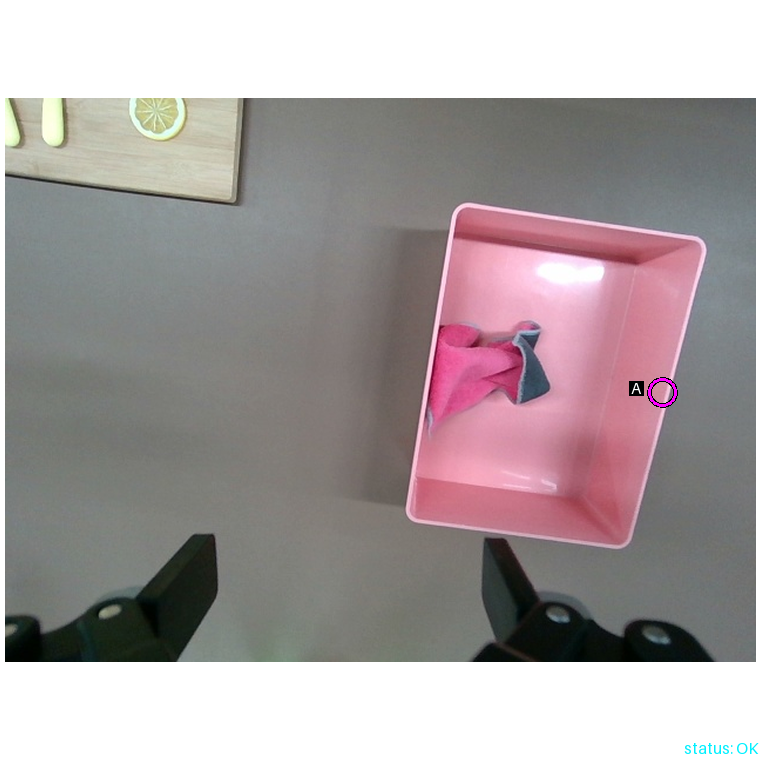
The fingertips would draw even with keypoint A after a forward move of 29.0 centimetres.
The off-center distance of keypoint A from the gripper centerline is 29.4 centimetres to the right.
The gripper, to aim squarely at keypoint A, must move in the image up.
